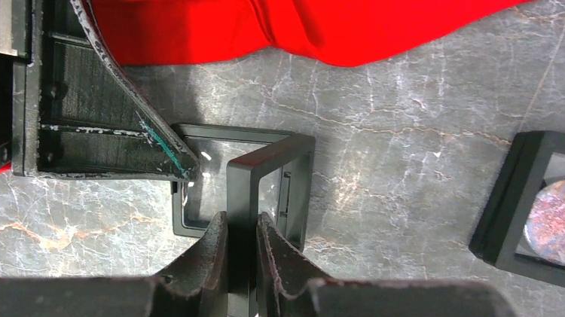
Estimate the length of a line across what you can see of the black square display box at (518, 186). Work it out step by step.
Actual size ~ 6.9 cm
Endpoints: (518, 133), (518, 273)
Size in the image = 273 - 133 = 140 px
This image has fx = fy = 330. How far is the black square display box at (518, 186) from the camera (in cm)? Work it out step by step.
Distance from the camera = focal length * actual size / size in the image = 330 * 6.9 / 140 = 16.3 cm
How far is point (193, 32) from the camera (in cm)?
18.4
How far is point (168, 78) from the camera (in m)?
0.198
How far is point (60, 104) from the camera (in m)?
0.149
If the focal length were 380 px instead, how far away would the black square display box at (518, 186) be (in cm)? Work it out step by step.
Distance from the camera = focal length * actual size / size in the image = 380 * 6.9 / 140 = 18.7 cm
